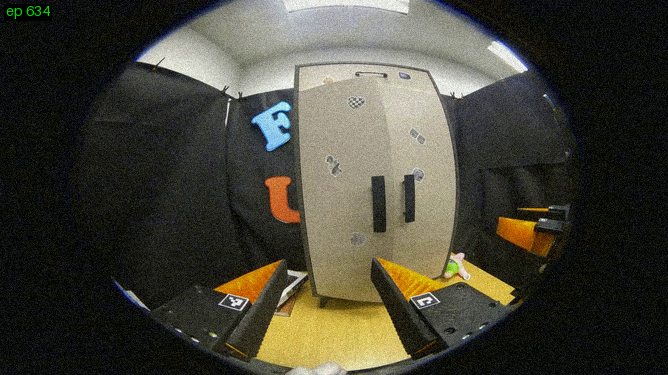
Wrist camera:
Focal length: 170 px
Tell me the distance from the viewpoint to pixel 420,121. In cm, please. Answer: Around 40.0 cm.
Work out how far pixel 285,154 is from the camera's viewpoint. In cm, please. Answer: Around 96.7 cm.
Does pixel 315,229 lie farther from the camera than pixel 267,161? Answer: No.
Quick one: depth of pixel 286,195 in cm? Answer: Around 97.6 cm.
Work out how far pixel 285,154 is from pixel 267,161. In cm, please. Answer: Around 12.3 cm.
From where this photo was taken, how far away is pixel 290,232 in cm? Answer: Around 98.7 cm.
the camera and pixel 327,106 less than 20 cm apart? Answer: No.
